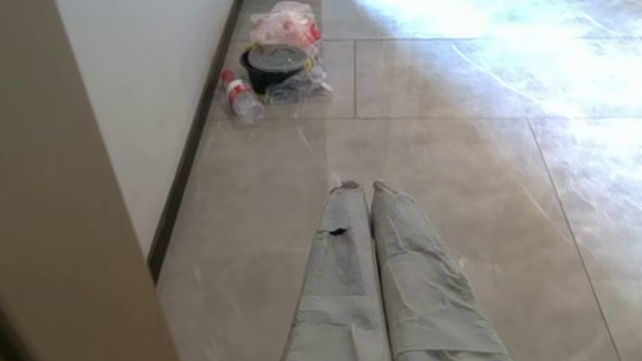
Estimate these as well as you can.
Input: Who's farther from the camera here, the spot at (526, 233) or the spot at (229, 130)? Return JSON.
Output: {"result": "spot at (229, 130)"}
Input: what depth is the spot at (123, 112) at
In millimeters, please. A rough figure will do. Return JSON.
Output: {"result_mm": 917}
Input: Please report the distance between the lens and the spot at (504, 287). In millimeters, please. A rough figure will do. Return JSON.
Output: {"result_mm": 980}
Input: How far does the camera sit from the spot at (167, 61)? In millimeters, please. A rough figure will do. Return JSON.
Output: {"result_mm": 1150}
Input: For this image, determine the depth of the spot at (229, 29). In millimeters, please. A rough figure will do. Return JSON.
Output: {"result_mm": 1734}
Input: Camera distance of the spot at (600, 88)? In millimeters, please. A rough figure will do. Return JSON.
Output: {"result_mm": 1468}
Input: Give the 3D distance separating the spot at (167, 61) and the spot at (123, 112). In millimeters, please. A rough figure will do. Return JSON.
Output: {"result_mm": 263}
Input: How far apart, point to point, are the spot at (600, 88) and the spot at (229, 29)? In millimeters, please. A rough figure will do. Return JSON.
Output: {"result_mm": 1003}
